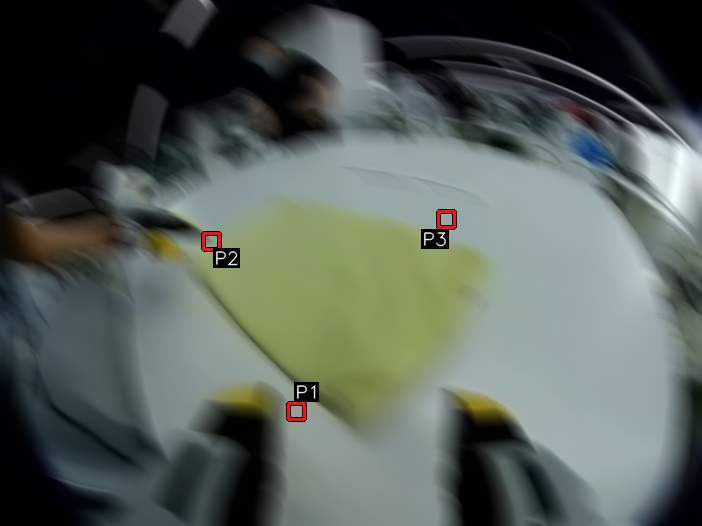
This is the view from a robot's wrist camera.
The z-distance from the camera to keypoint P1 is 145 millimetres.
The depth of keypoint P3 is 312 millimetres.
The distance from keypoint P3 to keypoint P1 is 303 millimetres.
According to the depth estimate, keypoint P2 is 361 millimetres from the camera.
